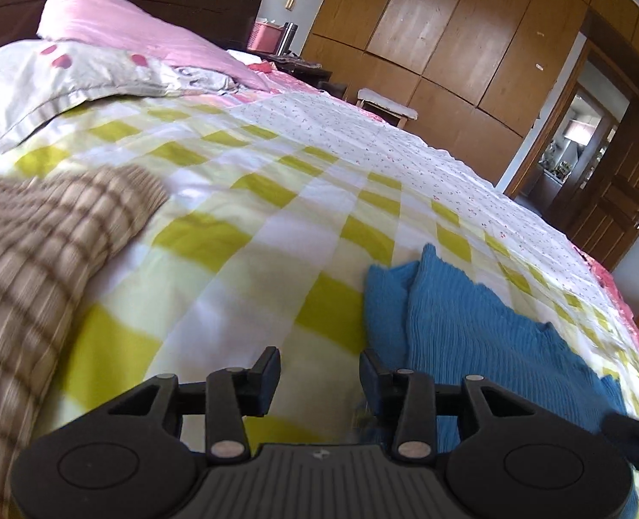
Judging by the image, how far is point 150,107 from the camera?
403mm

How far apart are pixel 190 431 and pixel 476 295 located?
9.82 inches

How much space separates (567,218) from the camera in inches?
101.45

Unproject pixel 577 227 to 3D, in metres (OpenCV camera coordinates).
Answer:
(2.380, -0.343, 2.226)

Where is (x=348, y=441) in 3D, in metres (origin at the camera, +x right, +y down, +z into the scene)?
(0.016, 0.097, 0.151)

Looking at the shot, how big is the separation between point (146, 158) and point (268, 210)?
0.145m

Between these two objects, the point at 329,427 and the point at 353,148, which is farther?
the point at 353,148

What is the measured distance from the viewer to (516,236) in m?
0.635

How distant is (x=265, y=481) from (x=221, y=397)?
3.6 cm

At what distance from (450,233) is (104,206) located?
1.323ft

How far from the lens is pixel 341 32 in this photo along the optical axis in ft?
5.867

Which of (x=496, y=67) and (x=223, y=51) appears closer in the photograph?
(x=223, y=51)

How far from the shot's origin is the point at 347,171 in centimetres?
46.5

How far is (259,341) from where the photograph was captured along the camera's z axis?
172 mm

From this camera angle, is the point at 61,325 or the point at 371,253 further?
the point at 371,253

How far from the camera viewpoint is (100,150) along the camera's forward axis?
265 millimetres

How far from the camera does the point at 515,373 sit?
0.196m
